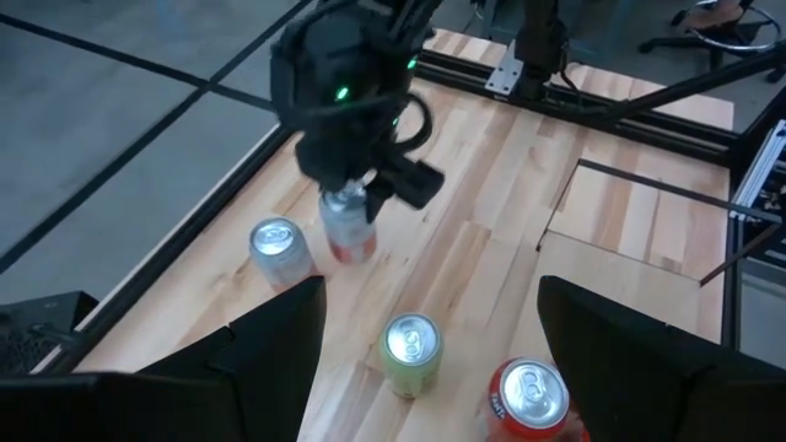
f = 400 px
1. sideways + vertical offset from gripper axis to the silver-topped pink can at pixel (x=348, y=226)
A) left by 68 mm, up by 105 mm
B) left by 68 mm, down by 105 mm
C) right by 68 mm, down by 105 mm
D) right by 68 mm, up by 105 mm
B
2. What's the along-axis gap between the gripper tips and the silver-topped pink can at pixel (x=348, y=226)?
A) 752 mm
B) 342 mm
B
